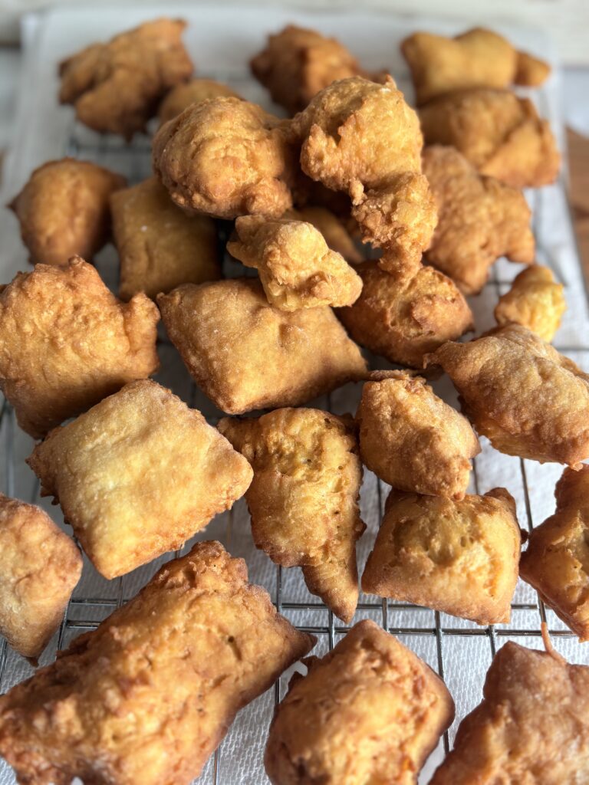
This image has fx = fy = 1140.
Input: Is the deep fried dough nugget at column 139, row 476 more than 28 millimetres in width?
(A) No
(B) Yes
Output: (B) Yes
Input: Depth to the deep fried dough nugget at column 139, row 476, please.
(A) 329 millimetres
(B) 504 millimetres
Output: (A) 329 millimetres
